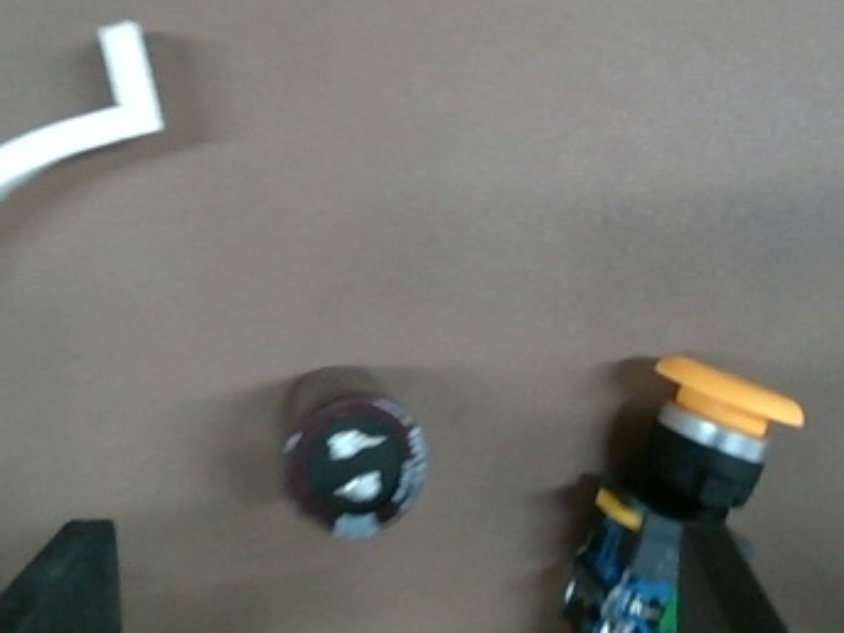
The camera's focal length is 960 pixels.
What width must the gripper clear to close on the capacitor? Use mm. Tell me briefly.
Approximately 29 mm.
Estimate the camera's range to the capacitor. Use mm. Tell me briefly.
I'd say 198 mm.
